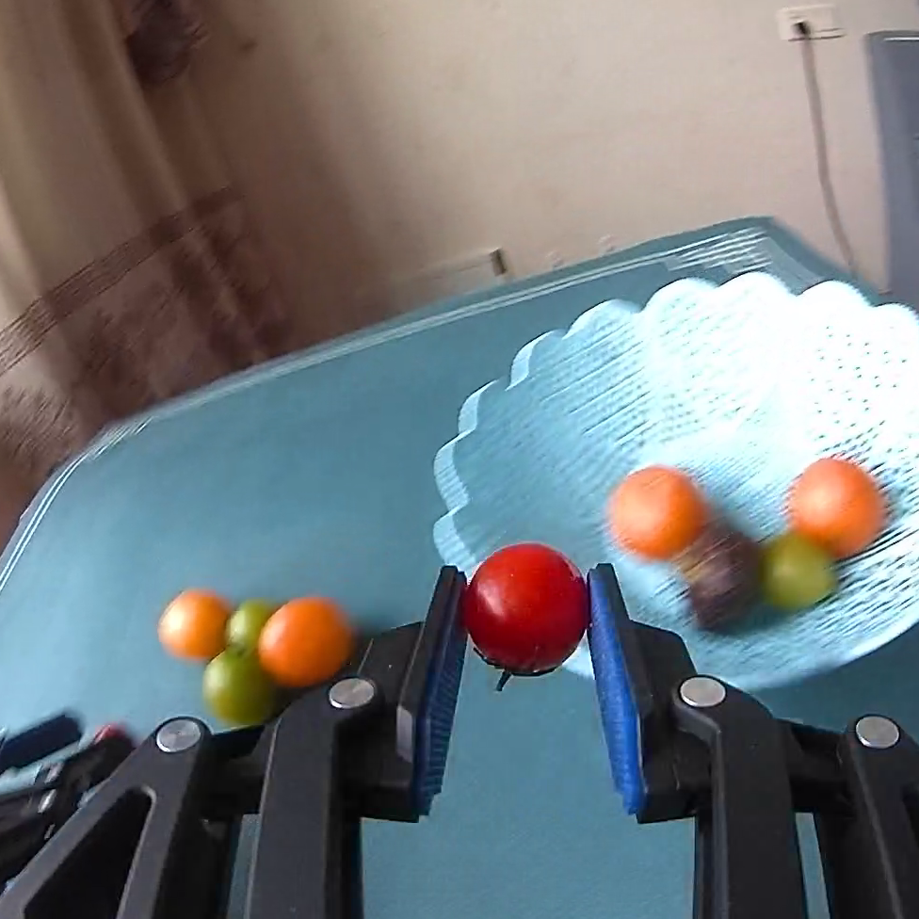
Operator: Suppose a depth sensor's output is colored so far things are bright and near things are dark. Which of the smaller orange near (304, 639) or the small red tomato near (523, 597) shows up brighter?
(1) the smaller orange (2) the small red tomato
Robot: (1)
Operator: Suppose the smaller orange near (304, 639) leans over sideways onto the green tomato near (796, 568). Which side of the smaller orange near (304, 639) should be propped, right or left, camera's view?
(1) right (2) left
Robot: (1)
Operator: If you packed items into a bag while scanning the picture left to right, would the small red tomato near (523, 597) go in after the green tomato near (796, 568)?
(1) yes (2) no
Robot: (2)
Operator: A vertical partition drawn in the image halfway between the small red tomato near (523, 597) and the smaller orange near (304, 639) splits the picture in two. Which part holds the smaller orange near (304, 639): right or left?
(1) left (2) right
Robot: (1)
